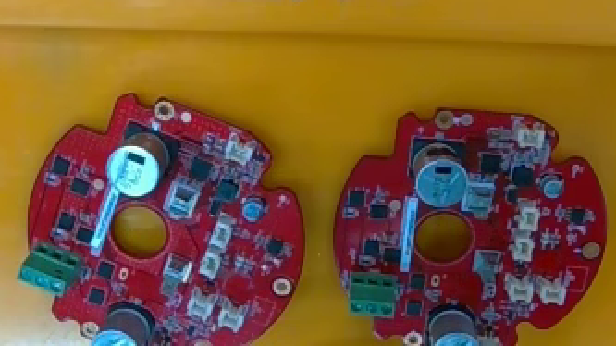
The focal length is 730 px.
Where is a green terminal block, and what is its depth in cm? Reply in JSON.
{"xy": [50, 269], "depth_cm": 23.8}
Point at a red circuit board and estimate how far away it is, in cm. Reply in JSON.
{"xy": [259, 269], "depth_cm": 23.9}
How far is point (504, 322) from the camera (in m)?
0.260
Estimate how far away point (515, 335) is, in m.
0.263
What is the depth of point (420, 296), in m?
0.256
